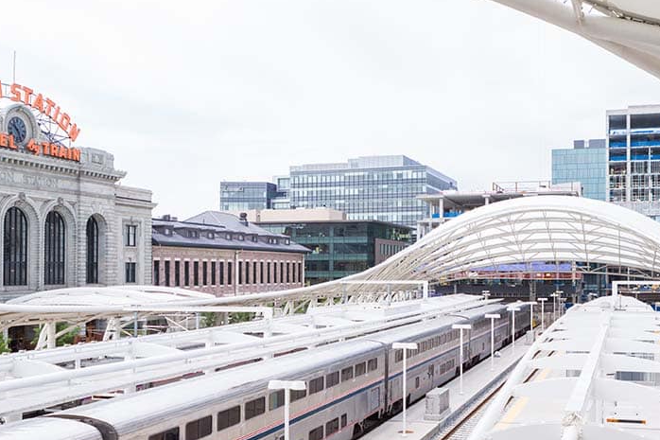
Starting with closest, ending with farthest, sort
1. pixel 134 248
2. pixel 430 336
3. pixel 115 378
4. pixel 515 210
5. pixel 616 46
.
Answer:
pixel 616 46
pixel 115 378
pixel 430 336
pixel 515 210
pixel 134 248

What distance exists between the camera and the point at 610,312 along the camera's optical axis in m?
45.5

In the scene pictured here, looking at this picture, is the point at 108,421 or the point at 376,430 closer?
the point at 108,421

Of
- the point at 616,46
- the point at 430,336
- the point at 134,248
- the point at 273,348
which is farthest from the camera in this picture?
the point at 134,248

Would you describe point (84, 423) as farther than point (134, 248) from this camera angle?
No

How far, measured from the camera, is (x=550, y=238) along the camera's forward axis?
2866 inches

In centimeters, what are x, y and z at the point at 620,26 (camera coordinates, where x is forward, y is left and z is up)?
(1313, -407, 274)

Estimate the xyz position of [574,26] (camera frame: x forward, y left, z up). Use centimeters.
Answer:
(1319, -346, 275)

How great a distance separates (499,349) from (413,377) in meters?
30.0

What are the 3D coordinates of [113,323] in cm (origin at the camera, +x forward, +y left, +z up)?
(3899, 939, -449)

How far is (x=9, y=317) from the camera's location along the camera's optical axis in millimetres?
30937

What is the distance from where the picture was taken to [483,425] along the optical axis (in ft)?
42.7

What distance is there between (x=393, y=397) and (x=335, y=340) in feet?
11.4

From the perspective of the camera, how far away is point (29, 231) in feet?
197

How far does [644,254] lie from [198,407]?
201ft

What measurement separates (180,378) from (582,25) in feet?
45.1

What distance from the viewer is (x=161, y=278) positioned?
76.9 m

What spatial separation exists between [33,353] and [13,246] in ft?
130

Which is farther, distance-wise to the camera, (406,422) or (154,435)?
(406,422)

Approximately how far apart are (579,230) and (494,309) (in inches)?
501

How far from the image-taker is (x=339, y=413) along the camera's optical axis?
2622cm

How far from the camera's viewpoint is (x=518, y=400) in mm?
35560

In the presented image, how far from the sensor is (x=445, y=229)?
63046 mm
